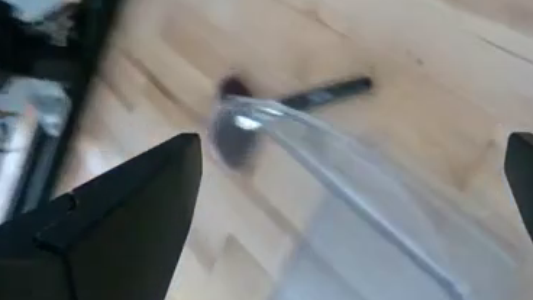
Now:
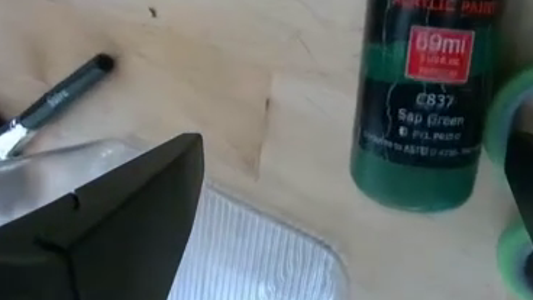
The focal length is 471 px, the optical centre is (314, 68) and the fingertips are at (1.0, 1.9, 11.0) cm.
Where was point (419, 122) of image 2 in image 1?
out of view
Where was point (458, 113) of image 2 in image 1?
out of view
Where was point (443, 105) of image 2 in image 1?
out of view
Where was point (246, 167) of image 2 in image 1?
[456, 182]
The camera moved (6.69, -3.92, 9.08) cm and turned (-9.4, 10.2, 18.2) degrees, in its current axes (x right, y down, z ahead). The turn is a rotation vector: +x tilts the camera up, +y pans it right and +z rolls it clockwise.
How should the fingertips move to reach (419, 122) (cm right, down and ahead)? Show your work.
Match in image 1: out of view, so can't triangulate
Depth ≈ 11.0 cm
Right of the camera = (x − centre x) × depth ÷ focal length = (419 − 314) × 11.0 ÷ 471 = 2.5 cm
Down from the camera = (y − centre y) × depth ÷ focal length = (122 − 68) × 11.0 ÷ 471 = 1.3 cm
Offset = (right, down, depth) − fingertips = (2.5, 1.3, 11.0) − (1.0, 1.9, 11.0) = (1.5, -0.6, 0.0) cm
Between the fingers? yes
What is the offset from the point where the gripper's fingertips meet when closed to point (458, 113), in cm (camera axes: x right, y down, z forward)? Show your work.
Match in image 1: out of view, so can't triangulate
Depth ≈ 11.0 cm
Right of the camera = (x − centre x) × depth ÷ focal length = (458 − 314) × 11.0 ÷ 471 = 3.4 cm
Down from the camera = (y − centre y) × depth ÷ focal length = (113 − 68) × 11.0 ÷ 471 = 1.1 cm
Offset = (right, down, depth) − fingertips = (3.4, 1.1, 11.0) − (1.0, 1.9, 11.0) = (2.4, -0.8, 0.0) cm
Between the fingers? maybe
